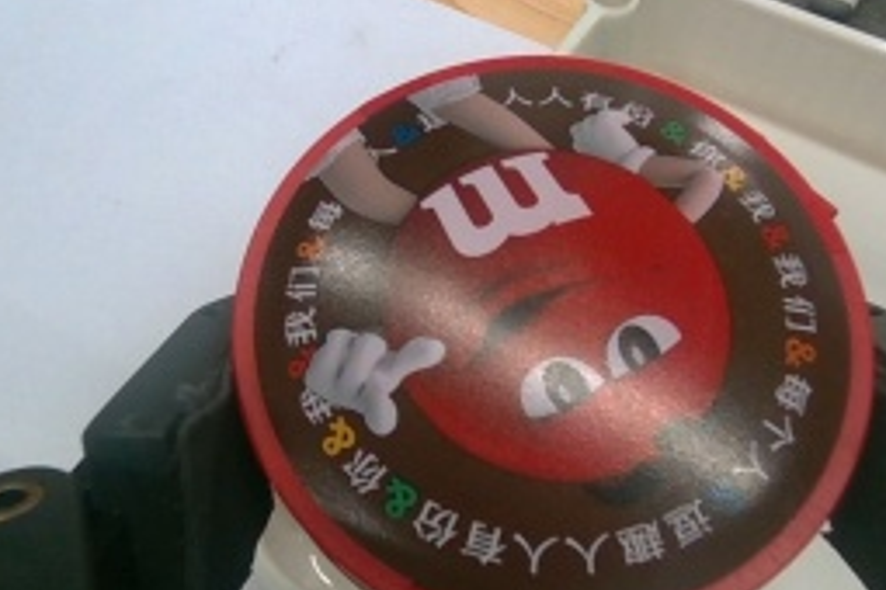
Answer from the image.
Judging by the image, how wide do you think the red lid near (554, 348) is?
A. 6.4 centimetres
B. 4.4 centimetres

A.

How far does the camera sit from the red lid near (554, 348)?
A. 3.2 centimetres
B. 4.9 centimetres
C. 7.6 centimetres

C.

